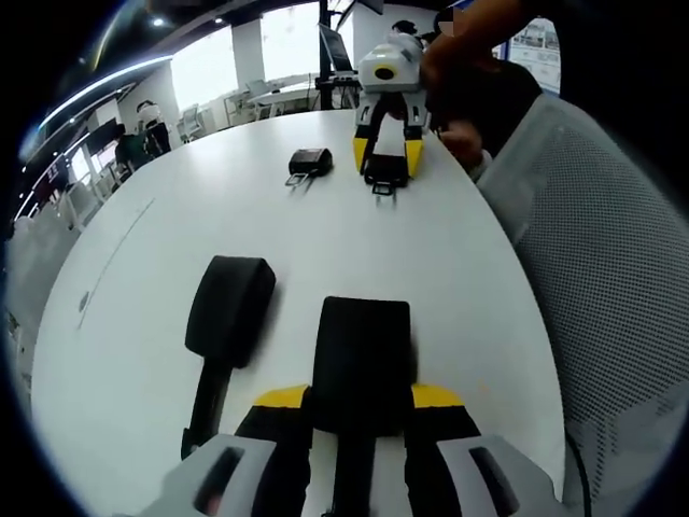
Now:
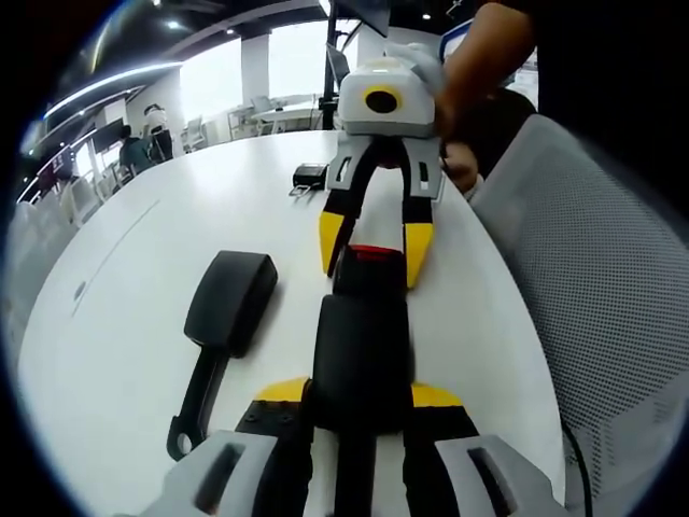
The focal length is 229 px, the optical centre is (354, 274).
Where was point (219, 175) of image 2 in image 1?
[214, 166]
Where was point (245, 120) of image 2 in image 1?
[243, 104]
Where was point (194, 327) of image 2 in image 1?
[194, 340]
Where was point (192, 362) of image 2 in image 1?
[196, 374]
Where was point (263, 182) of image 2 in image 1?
[259, 171]
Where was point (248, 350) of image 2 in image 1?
[250, 359]
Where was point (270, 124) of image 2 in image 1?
[268, 107]
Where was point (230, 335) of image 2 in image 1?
[230, 345]
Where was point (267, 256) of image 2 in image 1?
[262, 260]
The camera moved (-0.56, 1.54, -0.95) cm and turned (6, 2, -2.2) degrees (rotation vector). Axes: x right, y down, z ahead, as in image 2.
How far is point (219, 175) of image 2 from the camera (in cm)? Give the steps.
In image 1: (214, 166)
Lens distortion: too large to triangulate
Estimated depth ≈ 36.0 cm
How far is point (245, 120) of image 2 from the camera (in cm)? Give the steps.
In image 1: (243, 104)
Lens distortion: too large to triangulate
Estimated depth ≈ 306.9 cm
